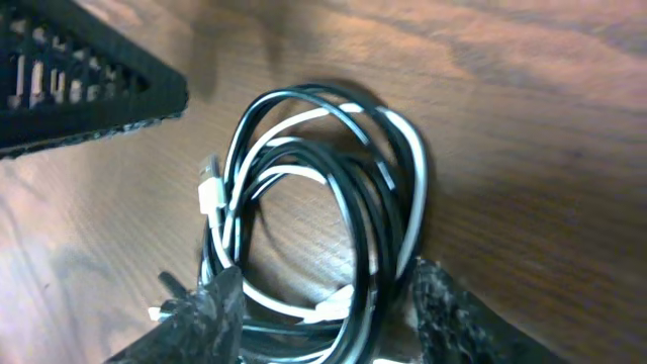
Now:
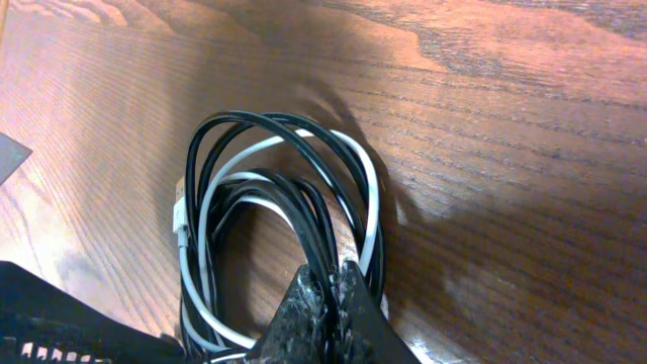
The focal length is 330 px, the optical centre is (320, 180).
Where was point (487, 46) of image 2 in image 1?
[514, 59]
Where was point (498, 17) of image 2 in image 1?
[524, 35]
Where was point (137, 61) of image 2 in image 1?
hidden
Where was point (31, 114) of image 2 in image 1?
hidden
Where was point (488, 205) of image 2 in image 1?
[516, 197]
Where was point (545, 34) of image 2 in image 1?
[564, 52]
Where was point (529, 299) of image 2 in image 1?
[553, 278]
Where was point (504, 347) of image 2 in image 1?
[532, 321]
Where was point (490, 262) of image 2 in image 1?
[518, 247]
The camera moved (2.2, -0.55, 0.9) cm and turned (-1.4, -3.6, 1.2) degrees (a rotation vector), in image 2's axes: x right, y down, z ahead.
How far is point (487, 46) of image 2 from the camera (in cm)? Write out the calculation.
In image 1: (514, 59)
Lens distortion: small
With the camera's turn undone = (514, 59) rotated by (1.4, 3.6, -1.2) degrees = (542, 40)
Shift in x = 542 - 487 = 55 px
Pixels from centre = 542 - 320 = 222 px
Depth = (focal length × move right - pixels from centre × move ahead) / shift = (330 × 2.2 - 222 × 0.9) / 55 = (726 - 199.8) / 55 = 526.2 / 55 = 9.6 cm
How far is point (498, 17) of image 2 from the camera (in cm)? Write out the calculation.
In image 1: (524, 35)
Lens distortion: small
With the camera's turn undone = (524, 35) rotated by (1.4, 3.6, -1.2) degrees = (553, 14)
Shift in x = 553 - 498 = 55 px
Pixels from centre = 553 - 320 = 233 px
Depth = (focal length × move right - pixels from centre × move ahead) / shift = (330 × 2.2 - 233 × 0.9) / 55 = (726 - 209.7) / 55 = 516.3 / 55 = 9.4 cm
